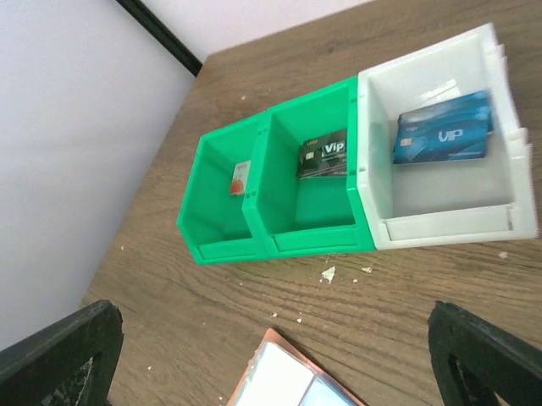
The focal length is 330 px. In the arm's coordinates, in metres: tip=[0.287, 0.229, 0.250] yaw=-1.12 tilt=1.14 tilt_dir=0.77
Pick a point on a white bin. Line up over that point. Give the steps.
White bin: pixel (429, 203)
Going straight down, the gripper lands at: (446, 388)
Offset right in the picture ~ 0.030 m (measured in the arm's xy plane; from this camera angle, the point appears left of the landing spot)
Offset up in the picture ~ 0.160 m
Picture right, in the arm's axes = (cos(yaw), sin(yaw)) = (cos(-1.12), sin(-1.12)) = (0.436, -0.900)
Picture up, in the arm's axes = (-sin(yaw), cos(yaw)) = (0.900, 0.436)
Move = offset right * picture right + offset up * picture up = 0.030 * (0.436, -0.900) + 0.160 * (0.900, 0.436) = (0.157, 0.043) m
Target = tip + move = (0.287, 0.229) + (0.157, 0.043) = (0.444, 0.272) m
Length of the move = sqrt(0.157**2 + 0.043**2) = 0.163 m
Lined up to begin with (within 0.02 m)? 0.163 >= 0.02, so no
